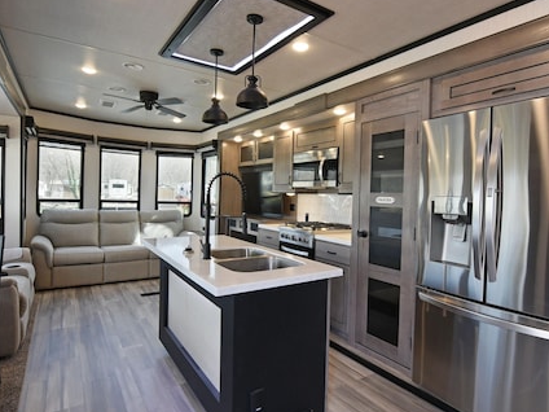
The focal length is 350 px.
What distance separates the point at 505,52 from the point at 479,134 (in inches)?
19.3

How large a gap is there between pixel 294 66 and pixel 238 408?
285 cm

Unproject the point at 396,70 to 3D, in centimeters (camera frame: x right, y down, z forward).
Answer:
(96, -105, 272)

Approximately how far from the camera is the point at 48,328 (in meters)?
3.57

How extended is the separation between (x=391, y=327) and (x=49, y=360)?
9.03 ft

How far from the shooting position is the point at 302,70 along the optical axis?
3.46 m

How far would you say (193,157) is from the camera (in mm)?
7191

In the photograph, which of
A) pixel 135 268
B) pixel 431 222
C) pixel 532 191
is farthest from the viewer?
pixel 135 268

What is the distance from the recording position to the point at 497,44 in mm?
2083

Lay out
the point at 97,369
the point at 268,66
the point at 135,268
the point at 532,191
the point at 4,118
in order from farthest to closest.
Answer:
1. the point at 135,268
2. the point at 4,118
3. the point at 268,66
4. the point at 97,369
5. the point at 532,191

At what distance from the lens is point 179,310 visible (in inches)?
109

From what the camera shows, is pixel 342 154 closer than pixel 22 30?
No

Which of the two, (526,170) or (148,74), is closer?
(526,170)

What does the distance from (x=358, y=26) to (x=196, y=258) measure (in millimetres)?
1976

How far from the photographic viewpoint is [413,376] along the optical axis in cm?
247

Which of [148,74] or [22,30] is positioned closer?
[22,30]

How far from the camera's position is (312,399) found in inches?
84.2

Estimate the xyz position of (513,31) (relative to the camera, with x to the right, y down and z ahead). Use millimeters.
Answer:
(1401, -1019, 2020)

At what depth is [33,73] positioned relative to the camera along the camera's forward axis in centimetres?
388

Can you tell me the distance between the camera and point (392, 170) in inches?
111

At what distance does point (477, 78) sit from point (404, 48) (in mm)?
743

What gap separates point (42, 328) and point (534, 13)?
4.70 meters

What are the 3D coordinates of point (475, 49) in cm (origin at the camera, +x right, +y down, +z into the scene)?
(128, -99, 219)
